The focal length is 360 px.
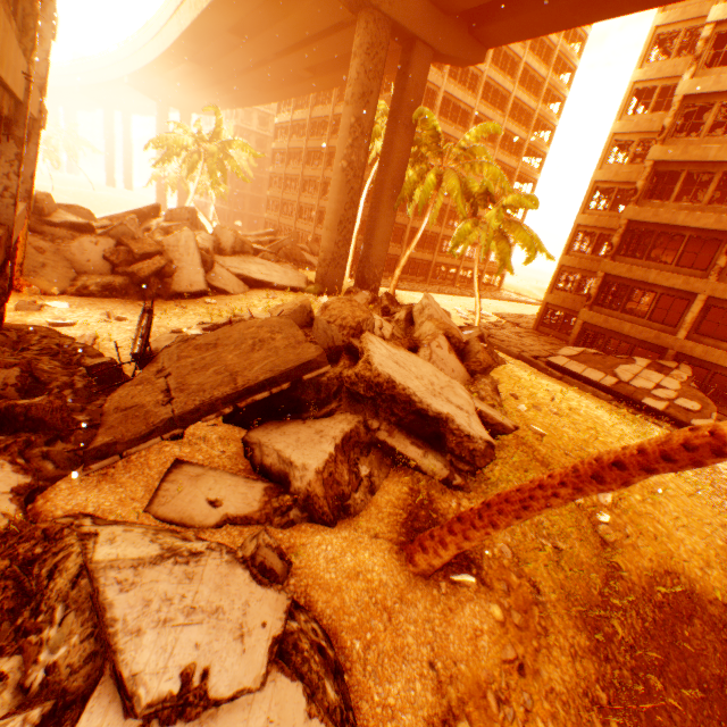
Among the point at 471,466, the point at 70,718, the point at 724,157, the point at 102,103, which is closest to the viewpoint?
the point at 70,718

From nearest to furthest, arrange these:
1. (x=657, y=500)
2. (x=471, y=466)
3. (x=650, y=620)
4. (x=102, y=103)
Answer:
(x=471, y=466) → (x=650, y=620) → (x=657, y=500) → (x=102, y=103)

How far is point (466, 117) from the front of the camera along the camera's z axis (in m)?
39.9

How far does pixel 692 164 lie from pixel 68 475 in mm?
27394

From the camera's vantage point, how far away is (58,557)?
3.81 m

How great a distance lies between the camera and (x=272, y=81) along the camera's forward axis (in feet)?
114

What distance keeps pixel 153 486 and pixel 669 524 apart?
38.4 ft

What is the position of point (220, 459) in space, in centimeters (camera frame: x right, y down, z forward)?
(-245, 165, 624)

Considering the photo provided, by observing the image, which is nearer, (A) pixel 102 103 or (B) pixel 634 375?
(B) pixel 634 375

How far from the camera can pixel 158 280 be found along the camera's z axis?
14.4m

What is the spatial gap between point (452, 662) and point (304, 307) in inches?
342

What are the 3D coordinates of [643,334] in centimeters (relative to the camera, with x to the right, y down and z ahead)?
(1557, -161, 2022)

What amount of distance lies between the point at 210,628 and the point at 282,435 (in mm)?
3355

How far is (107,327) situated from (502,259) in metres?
18.6

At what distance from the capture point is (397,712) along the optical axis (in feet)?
12.8

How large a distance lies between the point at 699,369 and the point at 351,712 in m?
37.6

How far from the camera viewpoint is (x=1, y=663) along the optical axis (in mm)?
3029

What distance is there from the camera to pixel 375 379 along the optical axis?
6.77 metres

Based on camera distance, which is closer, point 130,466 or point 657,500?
point 130,466

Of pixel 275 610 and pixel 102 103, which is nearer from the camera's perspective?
pixel 275 610

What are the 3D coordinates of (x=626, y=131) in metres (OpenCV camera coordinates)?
(17.76, -15.69, 24.55)

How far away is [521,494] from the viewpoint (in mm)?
4164

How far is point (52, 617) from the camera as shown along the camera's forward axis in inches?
128
